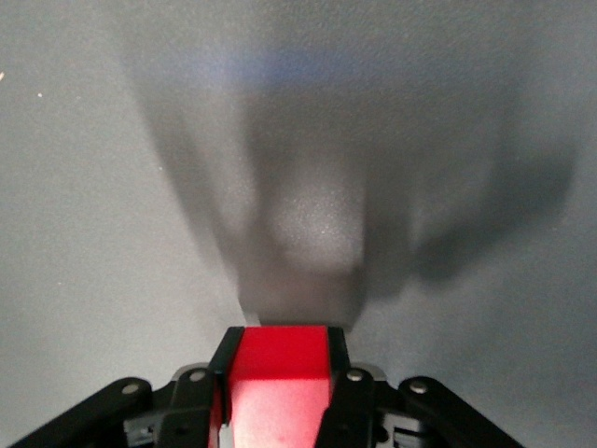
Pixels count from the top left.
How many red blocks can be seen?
There is one red block.

What's nearer the camera in this picture, the red cube @ [278, 374] or pixel [145, 245]?
the red cube @ [278, 374]

Give the 3D distance separating the red cube @ [278, 374] and pixel [260, 343].
1.9 centimetres

From pixel [161, 429], how far is pixel [459, 246]?
10.9 centimetres

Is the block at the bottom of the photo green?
No, it's red.

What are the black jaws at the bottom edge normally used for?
Gripping and holding objects.

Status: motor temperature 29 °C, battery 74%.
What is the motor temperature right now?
The motor temperature is 29 °C.

